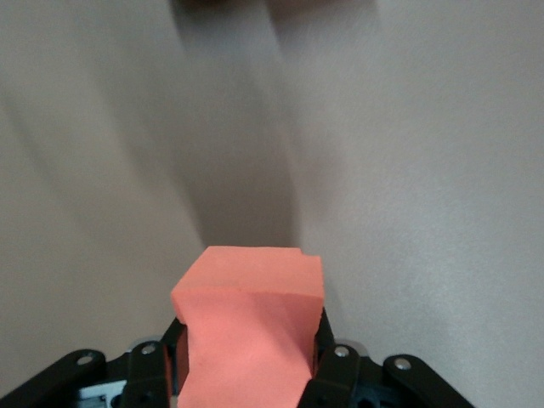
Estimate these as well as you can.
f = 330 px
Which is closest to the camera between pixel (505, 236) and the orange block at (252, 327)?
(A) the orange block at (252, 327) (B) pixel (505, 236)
(A)
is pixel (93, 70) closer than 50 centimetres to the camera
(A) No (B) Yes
(B)
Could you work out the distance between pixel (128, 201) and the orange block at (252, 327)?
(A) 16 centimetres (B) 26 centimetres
(A)
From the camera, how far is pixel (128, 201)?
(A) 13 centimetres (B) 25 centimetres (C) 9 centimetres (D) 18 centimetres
(B)
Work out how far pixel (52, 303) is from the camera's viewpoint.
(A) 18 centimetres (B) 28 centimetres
(B)
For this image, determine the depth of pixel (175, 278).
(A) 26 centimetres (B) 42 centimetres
(A)
